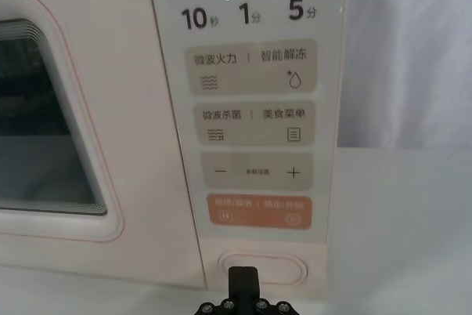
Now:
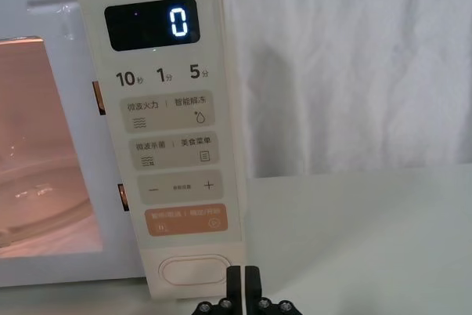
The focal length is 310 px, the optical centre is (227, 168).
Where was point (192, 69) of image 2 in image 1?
[293, 5]
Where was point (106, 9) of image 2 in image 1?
out of view
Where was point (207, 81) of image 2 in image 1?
[312, 26]
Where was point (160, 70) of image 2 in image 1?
[244, 7]
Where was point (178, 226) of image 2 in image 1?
[247, 217]
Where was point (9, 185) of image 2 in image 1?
hidden
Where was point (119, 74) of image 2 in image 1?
[185, 12]
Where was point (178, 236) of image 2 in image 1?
[246, 228]
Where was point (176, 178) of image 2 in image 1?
[251, 159]
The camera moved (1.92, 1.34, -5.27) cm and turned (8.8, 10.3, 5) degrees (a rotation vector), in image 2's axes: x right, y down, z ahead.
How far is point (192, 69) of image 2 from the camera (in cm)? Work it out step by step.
Same point in image 1: (293, 5)
Lens distortion: small
Without the rotation = (293, 5) rotated by (-8.8, -10.3, -5) degrees = (223, 62)
Parallax in x = 223 - 192 = 31 px
Pixels from centre = 223 - 227 = -4 px
Depth = (focal length * move right - pixels from centre * move ahead) / parallax = (310 * 1.92 - (-4) * (-5.27)) / 31 = (595.2 - 21.08) / 31 = 574.12 / 31 = 18.5 cm
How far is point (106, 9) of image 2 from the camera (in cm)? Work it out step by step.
Same point in image 1: out of view, so can't triangulate
Depth: about 17.1 cm
